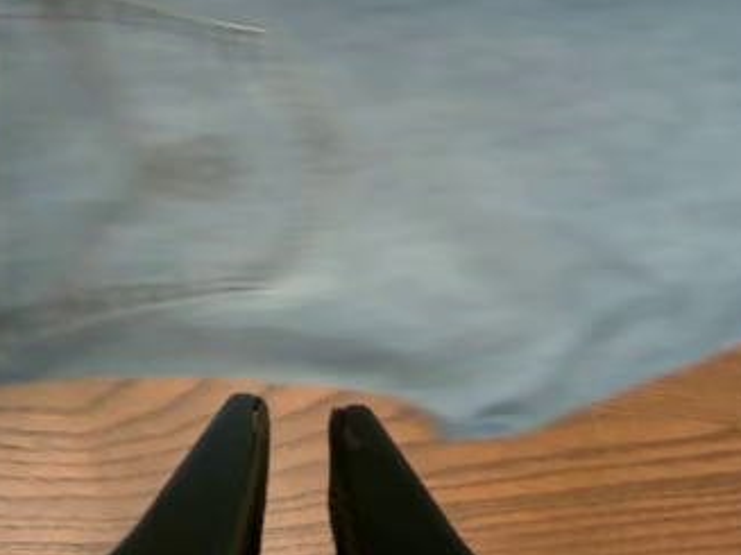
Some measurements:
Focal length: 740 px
Q1. To centre the jeans located at (87,91) in the photo, should the camera be panned right or left?
A1. Left.

Q2. For the back pocket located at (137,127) to stay on its side of the gripper but get farther away, must it move left or right in the camera's view?
A2. Left.

Q3. When packing items in order from the camera's right side to its left side, would the gripper be packed after the back pocket?
A3. No.

